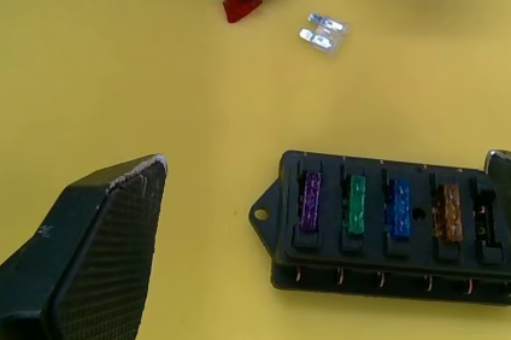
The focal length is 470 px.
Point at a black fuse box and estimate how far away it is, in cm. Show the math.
Position in the image: (346, 224)
Endpoints: (382, 296), (392, 162)
Size in pixels = √((392 − 382)² + (296 − 162)²) = 134 px
Actual size ≈ 4.9 cm
Distance from the camera = focal length × actual size / size in pixels = 470 × 4.9 / 134 = 17.2 cm
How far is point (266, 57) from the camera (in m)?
0.214
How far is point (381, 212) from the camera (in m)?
0.171
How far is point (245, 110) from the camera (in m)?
0.204
